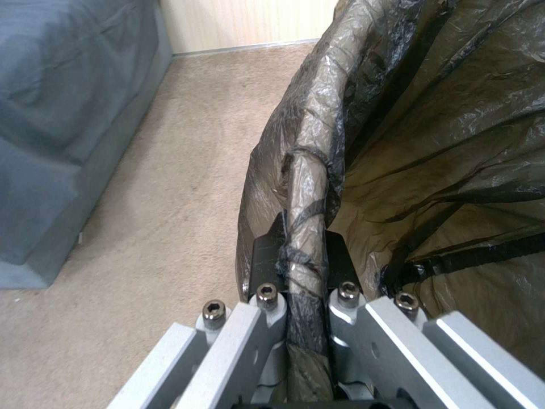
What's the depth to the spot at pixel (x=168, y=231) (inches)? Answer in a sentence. Looking through the camera, the spot at pixel (x=168, y=231) is about 24.4 inches away.
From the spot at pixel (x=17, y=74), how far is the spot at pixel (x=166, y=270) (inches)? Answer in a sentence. Going straight from the spot at pixel (x=17, y=74) to the spot at pixel (x=166, y=270) covers 13.8 inches.
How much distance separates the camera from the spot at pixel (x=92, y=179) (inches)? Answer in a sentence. The spot at pixel (x=92, y=179) lies at roughly 26.3 inches from the camera.
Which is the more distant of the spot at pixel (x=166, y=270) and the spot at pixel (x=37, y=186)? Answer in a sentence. Of the spot at pixel (x=166, y=270) and the spot at pixel (x=37, y=186), the more distant from the viewpoint is the spot at pixel (x=166, y=270).
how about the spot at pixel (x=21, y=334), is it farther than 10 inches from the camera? yes
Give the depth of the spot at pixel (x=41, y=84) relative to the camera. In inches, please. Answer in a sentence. The spot at pixel (x=41, y=84) has a depth from the camera of 19.3 inches.
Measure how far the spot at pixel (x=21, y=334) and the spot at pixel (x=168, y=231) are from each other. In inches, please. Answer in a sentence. The direct distance between the spot at pixel (x=21, y=334) and the spot at pixel (x=168, y=231) works out to 11.7 inches.
